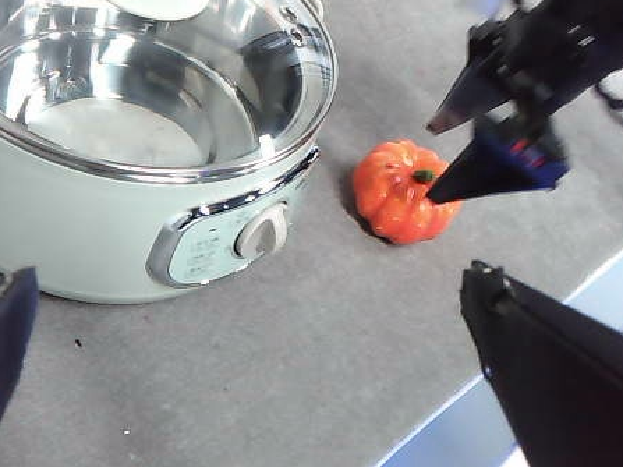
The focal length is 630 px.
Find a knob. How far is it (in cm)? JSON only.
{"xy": [262, 236], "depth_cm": 35.7}
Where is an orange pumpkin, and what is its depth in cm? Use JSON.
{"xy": [396, 176], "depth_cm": 48.2}
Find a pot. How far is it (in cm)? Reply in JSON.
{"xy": [120, 82], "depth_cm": 49.7}
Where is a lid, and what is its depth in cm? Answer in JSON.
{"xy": [105, 34], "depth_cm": 46.5}
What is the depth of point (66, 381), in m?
0.359
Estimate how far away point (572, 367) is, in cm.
9.6
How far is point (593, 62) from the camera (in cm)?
36.9
